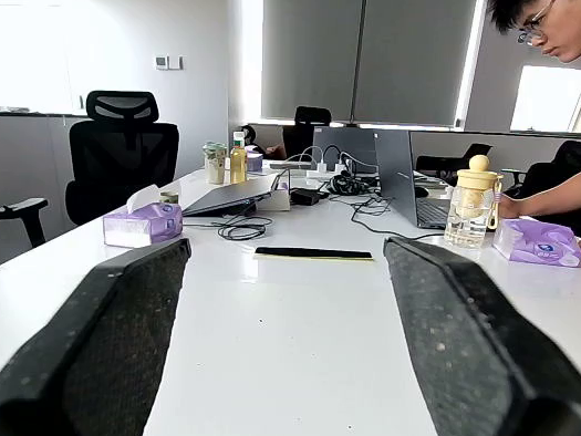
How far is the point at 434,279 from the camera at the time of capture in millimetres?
72

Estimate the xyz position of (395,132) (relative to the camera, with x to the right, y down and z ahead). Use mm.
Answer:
(260, -212, 848)

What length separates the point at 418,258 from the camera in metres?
0.079

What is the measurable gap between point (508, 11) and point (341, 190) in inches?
23.75

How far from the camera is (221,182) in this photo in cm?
121.5

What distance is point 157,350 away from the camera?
78mm

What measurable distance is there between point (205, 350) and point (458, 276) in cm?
33.2

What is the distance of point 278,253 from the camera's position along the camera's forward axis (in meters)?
0.614

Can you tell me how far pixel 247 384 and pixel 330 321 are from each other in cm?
14.2

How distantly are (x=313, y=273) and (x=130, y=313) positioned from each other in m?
0.485

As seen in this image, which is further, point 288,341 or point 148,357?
point 288,341

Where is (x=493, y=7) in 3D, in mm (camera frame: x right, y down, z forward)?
(496, -518, 852)

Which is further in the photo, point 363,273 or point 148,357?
point 363,273

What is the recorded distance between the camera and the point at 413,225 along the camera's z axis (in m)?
0.835

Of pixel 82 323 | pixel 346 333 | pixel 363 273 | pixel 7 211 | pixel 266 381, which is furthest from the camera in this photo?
pixel 7 211

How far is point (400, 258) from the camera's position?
0.295ft

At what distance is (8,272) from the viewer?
0.481 m

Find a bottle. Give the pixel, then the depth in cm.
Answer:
(470, 204), 68.0 cm
